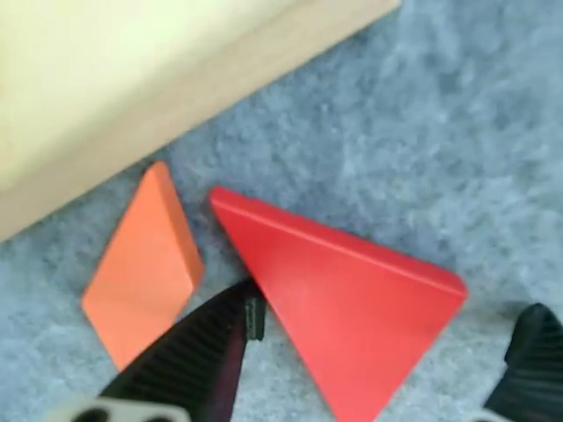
From the viewpoint of this photo, the red triangle located at <352, 298> is 10.1 centimeters away.
Measured from the camera, the spot at pixel <197, 111> is 8.7 centimeters away.
A string stretched from the red triangle located at <352, 298> to the spot at pixel <484, 326> would measure 4.2 centimeters.
The photo places the spot at pixel <463, 42> at a depth of 8.2 centimeters.
How much farther the spot at pixel <424, 375> is than the spot at pixel <479, 138> from the camera: 3.2 centimeters.
